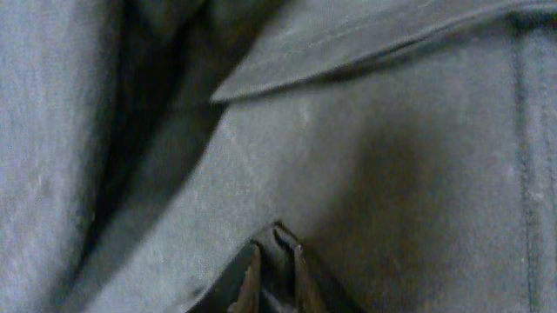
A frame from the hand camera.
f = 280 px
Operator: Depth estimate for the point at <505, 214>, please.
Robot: about 0.089 meters
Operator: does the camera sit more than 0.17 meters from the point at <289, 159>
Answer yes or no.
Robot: no
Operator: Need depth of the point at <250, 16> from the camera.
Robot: about 0.108 meters
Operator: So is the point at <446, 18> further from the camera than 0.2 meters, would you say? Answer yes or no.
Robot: no
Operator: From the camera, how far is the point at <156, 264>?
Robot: about 0.112 meters
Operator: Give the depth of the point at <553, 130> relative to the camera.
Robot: about 0.085 meters
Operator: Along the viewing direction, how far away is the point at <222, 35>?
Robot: about 0.111 meters
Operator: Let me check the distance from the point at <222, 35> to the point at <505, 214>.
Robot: about 0.117 meters
